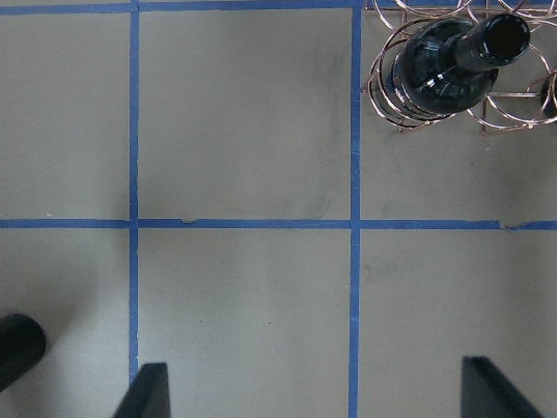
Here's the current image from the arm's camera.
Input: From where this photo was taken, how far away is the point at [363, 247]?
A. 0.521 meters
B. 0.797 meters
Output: A
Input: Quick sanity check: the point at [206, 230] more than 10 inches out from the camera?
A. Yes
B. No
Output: A
